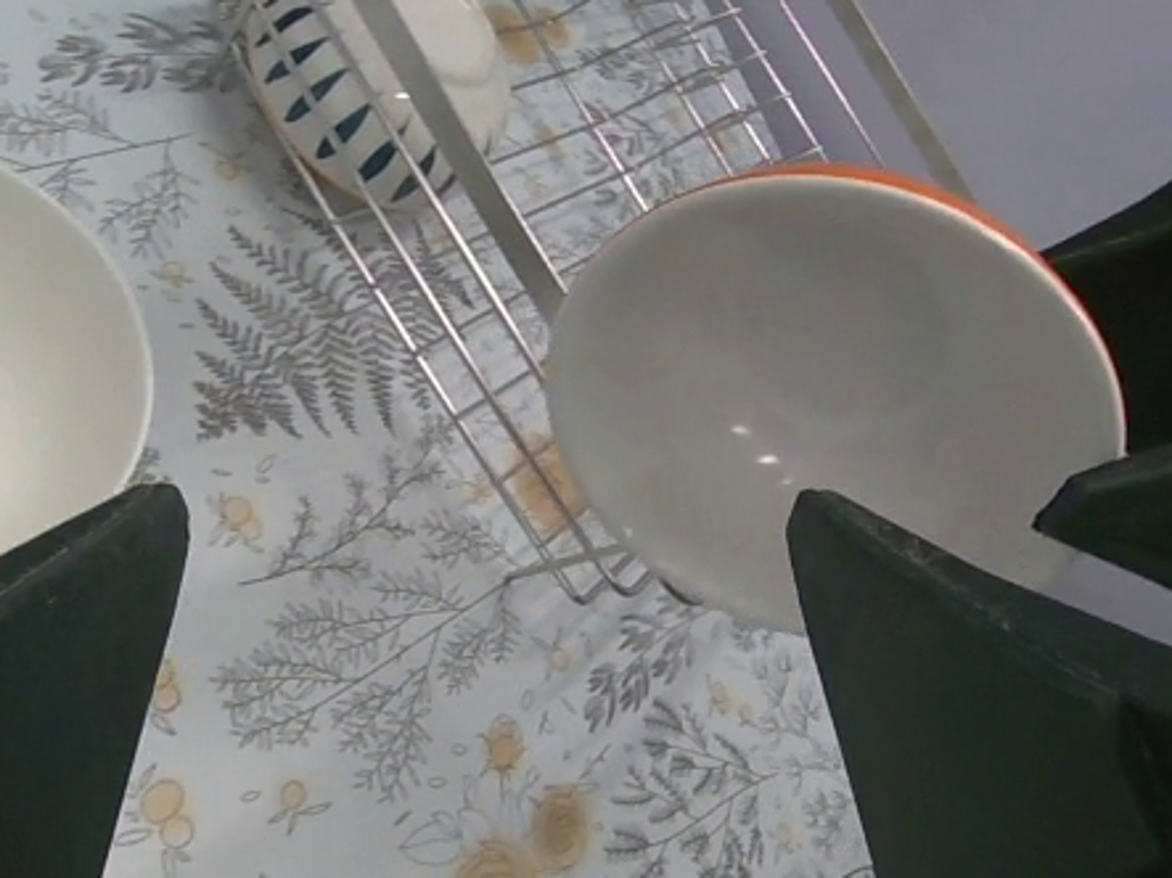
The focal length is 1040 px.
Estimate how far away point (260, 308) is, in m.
0.390
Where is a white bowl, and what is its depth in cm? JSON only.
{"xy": [829, 326], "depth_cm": 21.9}
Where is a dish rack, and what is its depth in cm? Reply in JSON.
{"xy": [670, 33], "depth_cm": 69.7}
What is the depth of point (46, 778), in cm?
10.5
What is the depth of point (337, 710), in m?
0.347
